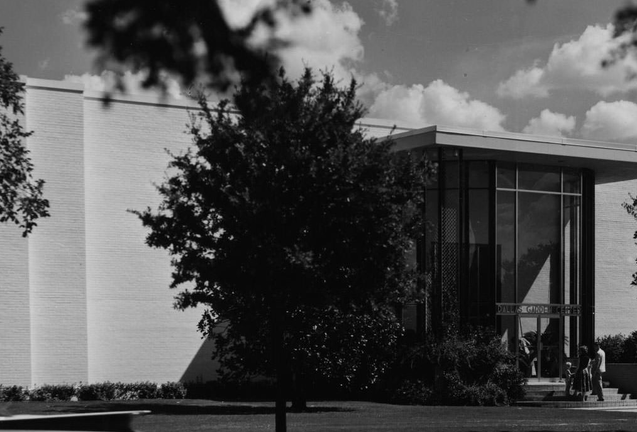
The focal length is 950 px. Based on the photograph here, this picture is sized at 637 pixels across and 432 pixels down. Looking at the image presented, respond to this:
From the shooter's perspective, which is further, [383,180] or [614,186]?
[614,186]

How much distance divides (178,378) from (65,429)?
2103 centimetres

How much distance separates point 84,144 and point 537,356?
15.2m

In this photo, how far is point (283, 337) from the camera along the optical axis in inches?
509

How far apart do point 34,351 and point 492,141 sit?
14516 millimetres

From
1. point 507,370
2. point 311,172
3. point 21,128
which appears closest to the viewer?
point 311,172

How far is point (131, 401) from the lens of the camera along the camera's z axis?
26869 mm

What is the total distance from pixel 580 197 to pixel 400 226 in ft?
65.0

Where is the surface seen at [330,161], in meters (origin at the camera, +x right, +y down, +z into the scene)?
(0.15, -0.66, 11.70)

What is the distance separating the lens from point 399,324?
23022mm

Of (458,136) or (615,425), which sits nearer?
(615,425)

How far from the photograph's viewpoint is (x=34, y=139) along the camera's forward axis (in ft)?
90.4

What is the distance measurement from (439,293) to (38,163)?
39.9 feet

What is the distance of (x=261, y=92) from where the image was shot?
4.36 metres

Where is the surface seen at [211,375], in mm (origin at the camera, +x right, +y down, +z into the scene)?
(-3435, 5132, 30570)

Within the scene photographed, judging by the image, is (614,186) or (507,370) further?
(614,186)

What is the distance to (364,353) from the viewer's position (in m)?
24.4

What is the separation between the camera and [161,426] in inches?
745

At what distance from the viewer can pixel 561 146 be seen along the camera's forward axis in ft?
93.7

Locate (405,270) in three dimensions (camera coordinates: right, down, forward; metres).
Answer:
(1.12, 0.70, 12.37)

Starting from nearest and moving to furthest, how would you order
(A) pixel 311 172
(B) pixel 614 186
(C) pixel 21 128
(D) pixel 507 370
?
1. (A) pixel 311 172
2. (C) pixel 21 128
3. (D) pixel 507 370
4. (B) pixel 614 186

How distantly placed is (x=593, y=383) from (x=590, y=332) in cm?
205

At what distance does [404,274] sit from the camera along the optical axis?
40.5 feet
